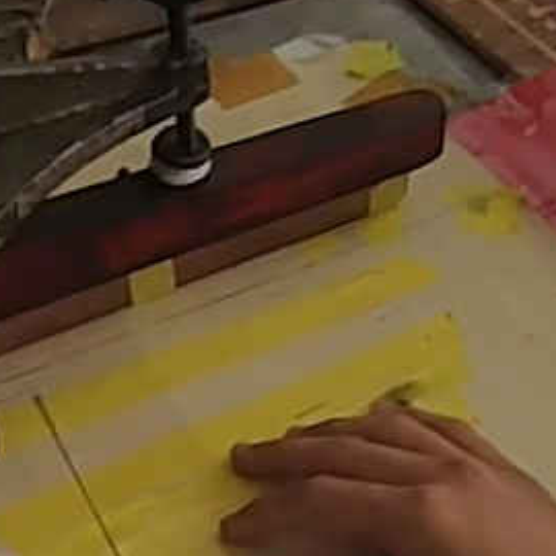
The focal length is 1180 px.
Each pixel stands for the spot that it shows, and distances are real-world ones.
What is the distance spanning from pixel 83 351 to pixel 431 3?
31.1 cm

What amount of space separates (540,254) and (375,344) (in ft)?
0.296

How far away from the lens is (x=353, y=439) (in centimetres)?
43.3

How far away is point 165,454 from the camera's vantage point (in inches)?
18.22

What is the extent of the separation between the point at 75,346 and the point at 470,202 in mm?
196

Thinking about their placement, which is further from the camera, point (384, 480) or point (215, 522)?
point (215, 522)

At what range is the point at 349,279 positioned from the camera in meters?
0.530

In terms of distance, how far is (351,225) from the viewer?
1.837 feet

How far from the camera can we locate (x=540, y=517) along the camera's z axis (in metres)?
0.394

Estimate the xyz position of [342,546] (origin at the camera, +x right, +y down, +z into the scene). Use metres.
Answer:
(0.022, 0.090, 0.396)

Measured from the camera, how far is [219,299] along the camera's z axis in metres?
0.522

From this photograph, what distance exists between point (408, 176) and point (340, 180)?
4.1cm

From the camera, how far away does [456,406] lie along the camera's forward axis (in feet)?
1.537

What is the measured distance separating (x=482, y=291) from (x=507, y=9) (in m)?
0.230

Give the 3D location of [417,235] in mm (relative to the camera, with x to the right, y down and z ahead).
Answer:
(65, -20, 544)

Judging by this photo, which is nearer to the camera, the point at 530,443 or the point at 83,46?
the point at 530,443

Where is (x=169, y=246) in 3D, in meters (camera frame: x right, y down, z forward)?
(-0.045, -0.013, 0.495)

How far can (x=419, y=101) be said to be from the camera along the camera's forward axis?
53.4cm

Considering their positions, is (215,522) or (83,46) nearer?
(215,522)

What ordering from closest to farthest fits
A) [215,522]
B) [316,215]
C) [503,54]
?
[215,522] → [316,215] → [503,54]

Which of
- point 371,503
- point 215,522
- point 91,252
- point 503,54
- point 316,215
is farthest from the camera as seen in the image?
point 503,54

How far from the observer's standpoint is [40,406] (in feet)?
1.571

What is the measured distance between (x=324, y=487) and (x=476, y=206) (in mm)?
199
